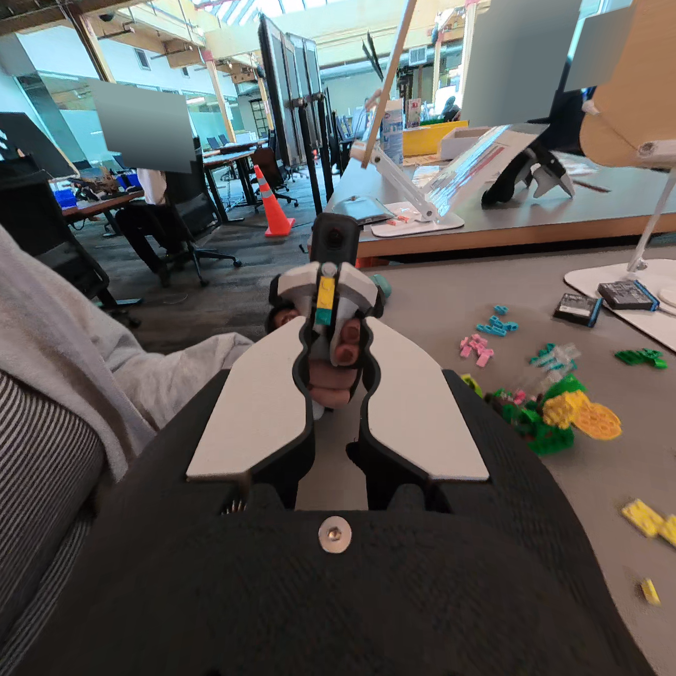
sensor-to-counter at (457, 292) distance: 0.43 m.
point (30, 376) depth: 0.21 m.
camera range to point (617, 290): 0.36 m.
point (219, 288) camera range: 2.31 m.
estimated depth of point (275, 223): 3.15 m.
